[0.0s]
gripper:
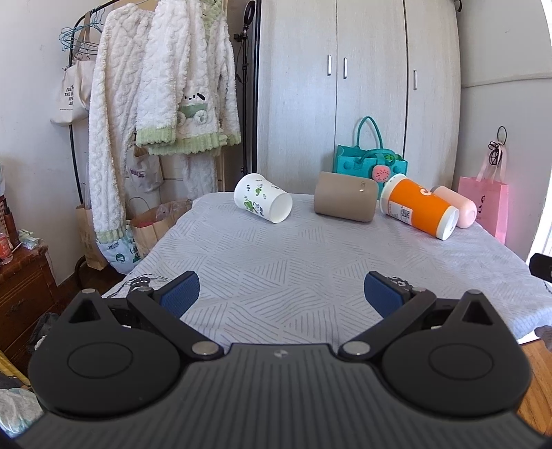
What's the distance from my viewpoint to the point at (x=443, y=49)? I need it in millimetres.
912
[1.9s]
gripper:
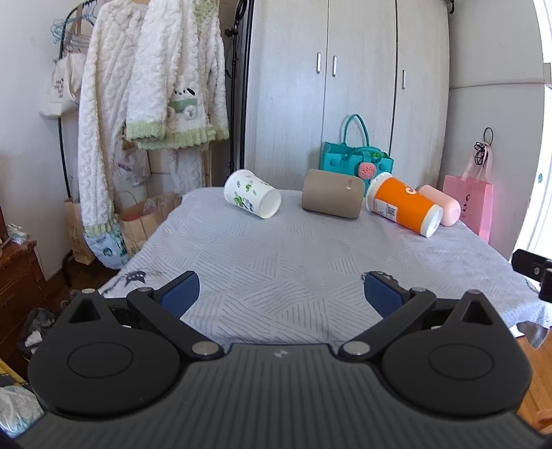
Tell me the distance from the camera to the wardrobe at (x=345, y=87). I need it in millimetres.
1032
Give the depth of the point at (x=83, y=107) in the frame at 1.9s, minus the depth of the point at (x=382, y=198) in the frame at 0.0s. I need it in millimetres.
178
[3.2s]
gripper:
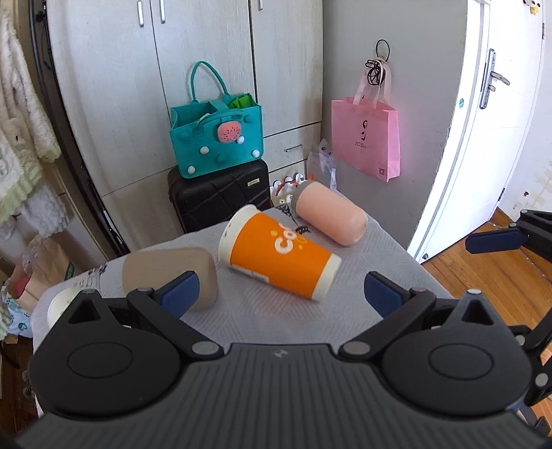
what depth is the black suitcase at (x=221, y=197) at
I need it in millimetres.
861
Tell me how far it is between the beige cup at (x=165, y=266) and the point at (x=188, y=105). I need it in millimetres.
679
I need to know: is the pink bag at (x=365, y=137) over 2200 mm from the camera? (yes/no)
no
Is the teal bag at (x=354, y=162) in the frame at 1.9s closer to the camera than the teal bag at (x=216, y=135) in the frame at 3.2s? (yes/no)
no
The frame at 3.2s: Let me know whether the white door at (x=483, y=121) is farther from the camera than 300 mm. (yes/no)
yes
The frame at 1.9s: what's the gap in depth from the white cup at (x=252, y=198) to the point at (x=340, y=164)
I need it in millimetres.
546
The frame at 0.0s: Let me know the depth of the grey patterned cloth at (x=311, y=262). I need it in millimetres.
308
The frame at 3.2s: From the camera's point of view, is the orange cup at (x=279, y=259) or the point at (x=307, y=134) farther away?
point at (x=307, y=134)
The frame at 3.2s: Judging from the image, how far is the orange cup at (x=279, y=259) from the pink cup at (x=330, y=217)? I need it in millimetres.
112
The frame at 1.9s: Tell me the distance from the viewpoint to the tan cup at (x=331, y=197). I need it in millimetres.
435
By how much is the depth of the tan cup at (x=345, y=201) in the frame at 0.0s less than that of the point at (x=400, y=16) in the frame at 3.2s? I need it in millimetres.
169
